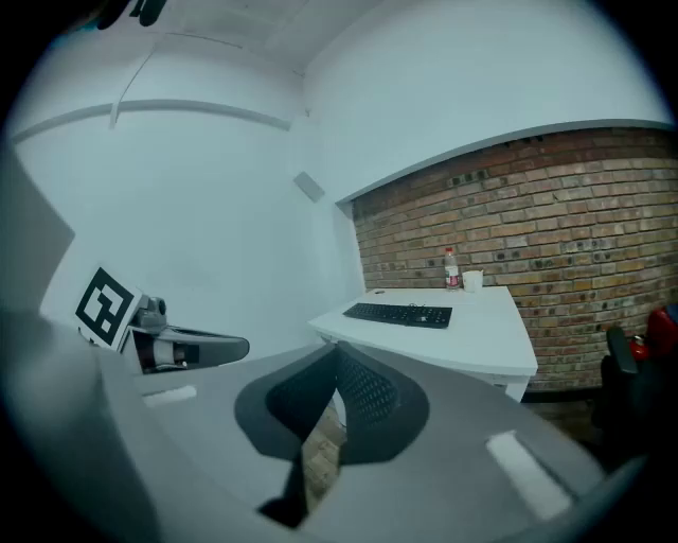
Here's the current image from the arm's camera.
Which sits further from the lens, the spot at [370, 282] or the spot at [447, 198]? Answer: The spot at [370, 282].
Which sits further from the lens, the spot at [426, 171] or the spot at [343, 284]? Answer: The spot at [343, 284].
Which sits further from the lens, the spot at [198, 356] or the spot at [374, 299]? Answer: The spot at [374, 299].
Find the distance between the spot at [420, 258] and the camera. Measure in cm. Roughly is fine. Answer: 89 cm.
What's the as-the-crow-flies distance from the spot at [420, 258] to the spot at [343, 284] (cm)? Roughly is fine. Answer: 52 cm.
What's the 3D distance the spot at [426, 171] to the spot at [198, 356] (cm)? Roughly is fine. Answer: 111 cm.
